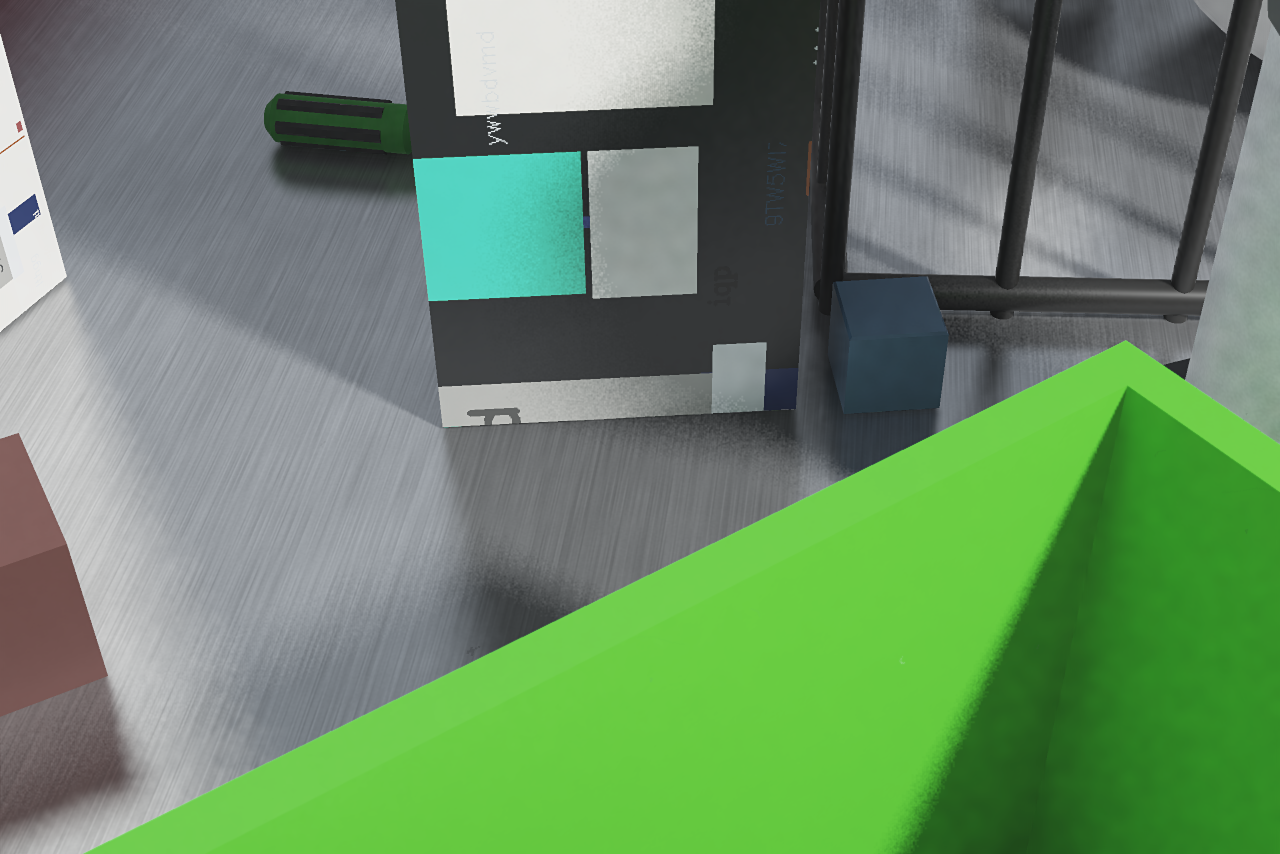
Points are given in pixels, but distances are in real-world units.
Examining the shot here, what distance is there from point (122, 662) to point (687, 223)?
0.523 feet

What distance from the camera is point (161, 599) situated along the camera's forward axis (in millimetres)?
394

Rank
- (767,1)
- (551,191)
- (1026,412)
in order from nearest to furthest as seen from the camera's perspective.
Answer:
(1026,412), (767,1), (551,191)

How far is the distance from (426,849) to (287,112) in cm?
35.5

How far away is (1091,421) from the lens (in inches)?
10.13

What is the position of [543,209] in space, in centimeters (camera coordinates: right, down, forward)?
(-2.2, -5.0, 39.8)

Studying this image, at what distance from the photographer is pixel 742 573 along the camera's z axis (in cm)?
22.9

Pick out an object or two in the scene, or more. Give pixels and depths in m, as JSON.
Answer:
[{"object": "block", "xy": [887, 345], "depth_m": 0.427}]

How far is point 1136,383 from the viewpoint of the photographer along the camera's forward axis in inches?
10.15

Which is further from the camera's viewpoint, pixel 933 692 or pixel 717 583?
pixel 933 692

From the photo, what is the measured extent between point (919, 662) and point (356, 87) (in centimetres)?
36.3

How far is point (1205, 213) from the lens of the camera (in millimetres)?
445

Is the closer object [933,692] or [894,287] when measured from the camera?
[933,692]

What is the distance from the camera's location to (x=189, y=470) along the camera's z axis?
42.8 cm

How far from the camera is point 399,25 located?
36.6 cm

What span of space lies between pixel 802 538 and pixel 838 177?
226 millimetres

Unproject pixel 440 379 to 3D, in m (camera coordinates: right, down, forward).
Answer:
(-0.049, -0.012, 0.428)

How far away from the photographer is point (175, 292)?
0.48m
